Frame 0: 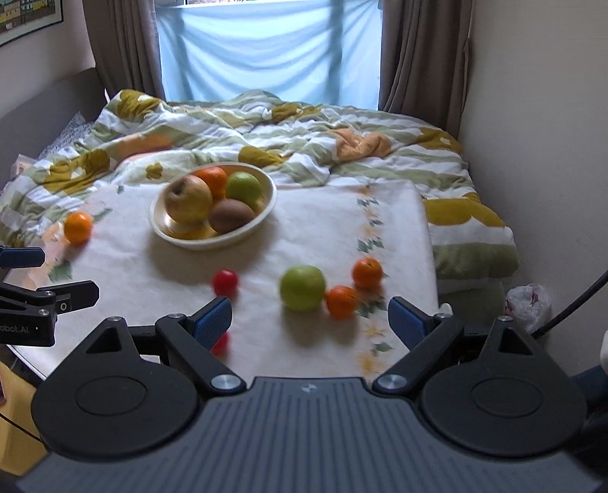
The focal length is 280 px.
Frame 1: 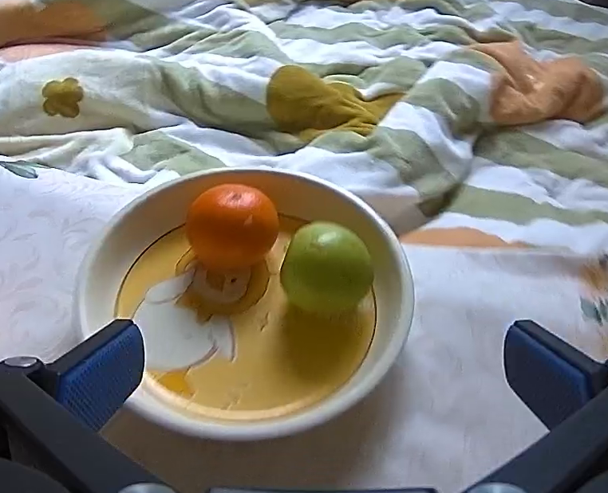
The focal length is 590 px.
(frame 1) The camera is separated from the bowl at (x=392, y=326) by 325 mm.
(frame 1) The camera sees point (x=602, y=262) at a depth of 389 mm.
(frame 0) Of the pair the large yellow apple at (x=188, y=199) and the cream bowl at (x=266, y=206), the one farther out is the cream bowl.
